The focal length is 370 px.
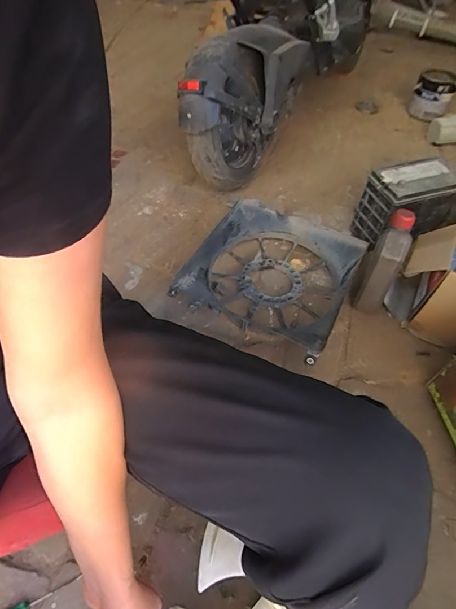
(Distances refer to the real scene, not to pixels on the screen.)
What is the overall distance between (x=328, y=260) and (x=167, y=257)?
430mm

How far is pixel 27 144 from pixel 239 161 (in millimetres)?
1103

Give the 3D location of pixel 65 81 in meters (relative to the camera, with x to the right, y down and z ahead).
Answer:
(-0.075, -0.104, 0.170)

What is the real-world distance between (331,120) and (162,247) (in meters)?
1.002

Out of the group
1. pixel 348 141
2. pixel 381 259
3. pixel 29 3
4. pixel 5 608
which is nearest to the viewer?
pixel 29 3

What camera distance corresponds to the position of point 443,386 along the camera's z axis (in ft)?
2.323

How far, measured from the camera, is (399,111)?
5.539ft

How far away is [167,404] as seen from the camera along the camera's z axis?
308 millimetres

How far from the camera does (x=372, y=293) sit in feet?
2.808

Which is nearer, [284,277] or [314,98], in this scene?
[284,277]

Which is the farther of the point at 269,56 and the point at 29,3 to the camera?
the point at 269,56

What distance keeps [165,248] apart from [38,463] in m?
0.748

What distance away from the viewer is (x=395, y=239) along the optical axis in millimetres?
780

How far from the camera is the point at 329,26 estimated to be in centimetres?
114.6

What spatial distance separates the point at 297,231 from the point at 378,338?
14.11 inches

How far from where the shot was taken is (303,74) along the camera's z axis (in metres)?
1.277

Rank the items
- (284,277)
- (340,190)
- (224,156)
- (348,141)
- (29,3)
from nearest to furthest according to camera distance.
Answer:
(29,3), (284,277), (224,156), (340,190), (348,141)

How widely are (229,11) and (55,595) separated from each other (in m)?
1.585

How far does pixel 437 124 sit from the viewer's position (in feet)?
4.807

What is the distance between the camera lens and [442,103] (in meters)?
1.525

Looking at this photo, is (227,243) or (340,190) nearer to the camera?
(227,243)

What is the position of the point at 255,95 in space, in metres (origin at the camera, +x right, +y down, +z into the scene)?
(0.077, -0.587, 1.032)

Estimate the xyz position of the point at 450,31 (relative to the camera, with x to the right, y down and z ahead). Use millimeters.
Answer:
(1243, -1527, 2054)
